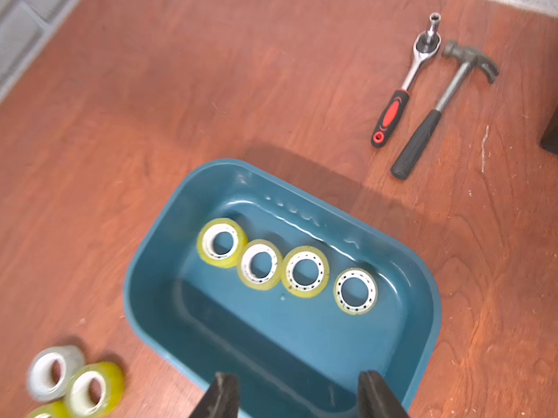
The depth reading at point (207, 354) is 27.3cm.
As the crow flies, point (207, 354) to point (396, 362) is 16.9cm.
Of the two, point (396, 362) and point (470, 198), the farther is point (470, 198).
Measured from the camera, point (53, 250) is 36.8cm away.
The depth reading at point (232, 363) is 27.5cm.
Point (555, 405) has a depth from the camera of 22.5cm.
